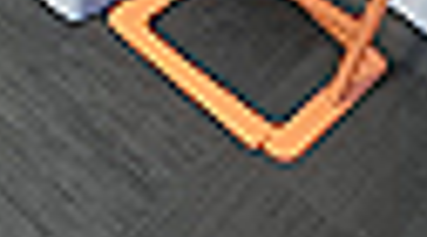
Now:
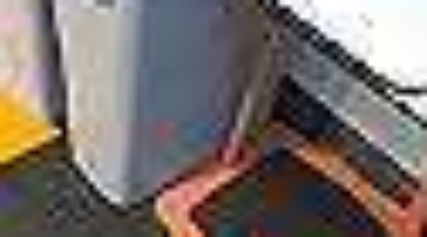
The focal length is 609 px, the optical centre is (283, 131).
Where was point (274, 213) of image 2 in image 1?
[230, 24]
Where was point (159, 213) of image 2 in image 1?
[115, 24]
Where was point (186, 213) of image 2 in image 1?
[145, 23]
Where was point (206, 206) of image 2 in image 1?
[165, 16]
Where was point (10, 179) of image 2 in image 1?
out of view
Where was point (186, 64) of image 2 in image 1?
out of view
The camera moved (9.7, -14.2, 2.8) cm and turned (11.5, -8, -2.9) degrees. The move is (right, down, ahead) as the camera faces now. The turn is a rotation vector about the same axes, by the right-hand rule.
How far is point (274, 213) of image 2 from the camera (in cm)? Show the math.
In image 1: (230, 24)
Lens distortion: small
Corrected for the turn = (230, 24) rotated by (-11.5, 8, 2.9) degrees = (318, 147)
Parallax in y = 147 - 213 = -66 px
Pixels from centre = 147 - 131 = 16 px
Depth = (focal length × move down - pixels from centre × move ahead) / parallax = (609 × (-14.2) - 16 × 2.8) / (-66) = (-8647.8 - 44.8) / (-66) = -8692.6 / (-66) = 131.7 cm
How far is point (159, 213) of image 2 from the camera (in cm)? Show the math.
In image 1: (115, 24)
Lens distortion: small
Corrected for the turn = (115, 24) rotated by (-11.5, 8, 2.9) degrees = (208, 143)
Parallax in y = 143 - 213 = -70 px
Pixels from centre = 143 - 131 = 12 px
Depth = (focal length × move down - pixels from centre × move ahead) / parallax = (609 × (-14.2) - 12 × 2.8) / (-70) = (-8647.8 - 33.6) / (-70) = -8681.4 / (-70) = 124.0 cm
